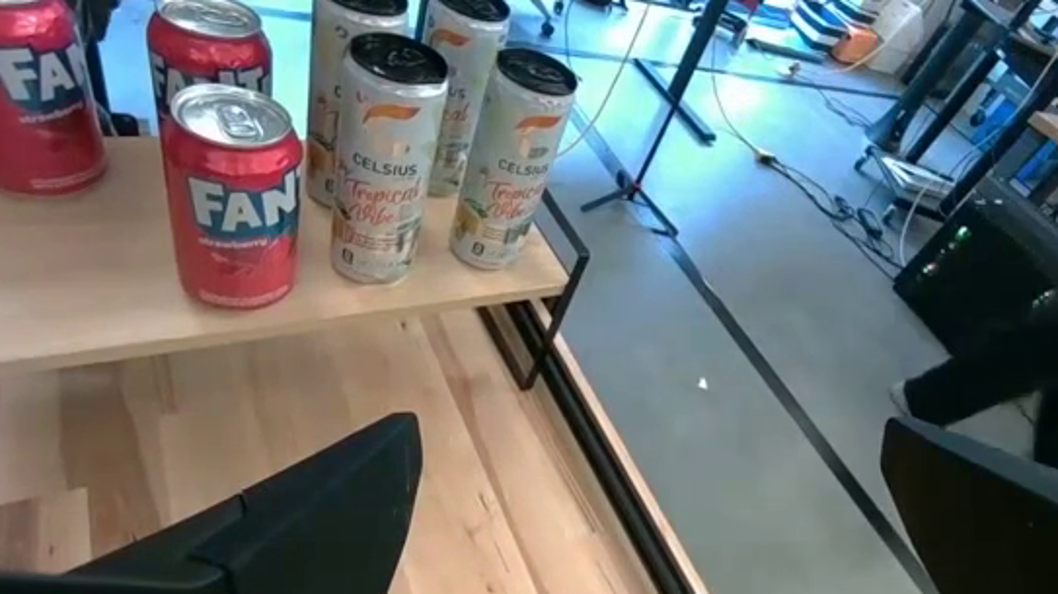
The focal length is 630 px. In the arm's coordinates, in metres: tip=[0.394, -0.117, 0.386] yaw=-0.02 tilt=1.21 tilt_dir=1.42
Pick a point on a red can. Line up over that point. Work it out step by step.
Red can: at (209, 47)
Where the gripper would land: below the picture
Gap right in the picture ≈ -0.217 m
Gap up in the picture ≈ 0.307 m
Picture right, in the arm's axes = (cos(yaw), sin(yaw)) = (cos(-0.02), sin(-0.02)) = (1.000, -0.020)
Picture up, in the arm's axes = (-sin(yaw), cos(yaw)) = (0.020, 1.000)
Move = gap right × picture right + gap up × picture up = -0.217 × (1.000, -0.020) + 0.307 × (0.020, 1.000) = (-0.211, 0.311) m
Goal = tip + move = (0.394, -0.117) + (-0.211, 0.311) = (0.183, 0.194) m
Distance to move = √((-0.211)² + 0.311²) = 0.376 m
Lined up before moving (within 0.02 m)? 0.376 ≥ 0.02, so no
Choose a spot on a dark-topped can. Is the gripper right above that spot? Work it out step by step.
Dark-topped can: at (532, 84)
Where the gripper would land: below the picture
Gap right in the picture ≈ -0.034 m
Gap up in the picture ≈ 0.324 m
Picture right, in the arm's axes = (cos(yaw), sin(yaw)) = (cos(-0.02), sin(-0.02)) = (1.000, -0.020)
Picture up, in the arm's axes = (-sin(yaw), cos(yaw)) = (0.020, 1.000)
Move = gap right × picture right + gap up × picture up = -0.034 × (1.000, -0.020) + 0.324 × (0.020, 1.000) = (-0.028, 0.325) m
Goal = tip + move = (0.394, -0.117) + (-0.028, 0.325) = (0.366, 0.208) m
Distance to move = √((-0.028)² + 0.325²) = 0.326 m
Lined up (within 0.02 m)? 0.326 ≥ 0.02, so no
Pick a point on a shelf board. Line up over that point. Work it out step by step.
Shelf board: at (82, 302)
Where the gripper would land: below the picture
Gap right in the picture ≈ -0.245 m
Gap up in the picture ≈ 0.200 m
Picture right, in the arm's axes = (cos(yaw), sin(yaw)) = (cos(-0.02), sin(-0.02)) = (1.000, -0.020)
Picture up, in the arm's axes = (-sin(yaw), cos(yaw)) = (0.020, 1.000)
Move = gap right × picture right + gap up × picture up = -0.245 × (1.000, -0.020) + 0.200 × (0.020, 1.000) = (-0.241, 0.205) m
Goal = tip + move = (0.394, -0.117) + (-0.241, 0.205) = (0.153, 0.088) m
Distance to move = √((-0.241)² + 0.205²) = 0.316 m
Lined up before moving (within 0.02 m)? 0.316 ≥ 0.02, so no
